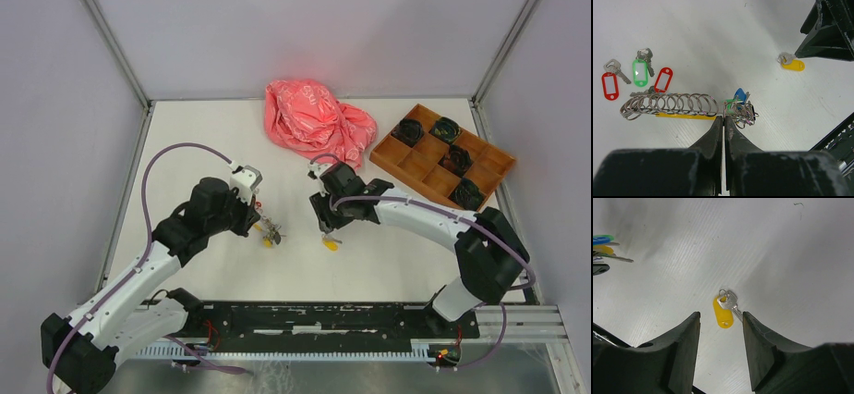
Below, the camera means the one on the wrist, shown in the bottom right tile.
What distance separates the yellow-tagged key seen at (724, 310) from the spot at (705, 254) in cm? No need to be exact.
Answer: 8 centimeters.
How far from the camera would you say the yellow-tagged key seen at (724, 310) is in cm? No need to be exact.
Answer: 22 centimeters.
Estimate the true distance between the spot at (604, 205) and the spot at (597, 298). Use cm. No need to be exact.
Answer: 14 centimeters.
Tell me how far it is between the spot at (712, 231) and the spot at (699, 297). Use cm. No need to be exact.
Answer: 9 centimeters.
How far away does the spot at (705, 254) sit from the point where this was shot in cm? No need to be exact.
Answer: 20 centimeters.
Guess how far the spot at (699, 297) is from the lens. Use cm. No need to be exact.
Answer: 22 centimeters.
Identify whichever of the spot at (711, 274) and the spot at (751, 342) lies farther from the camera.
Answer: The spot at (711, 274).
